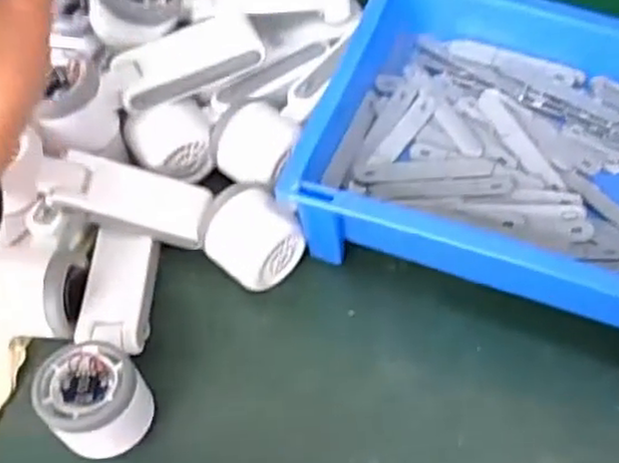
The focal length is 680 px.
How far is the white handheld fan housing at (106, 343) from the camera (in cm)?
43.9
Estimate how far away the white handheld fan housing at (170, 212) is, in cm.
46.8
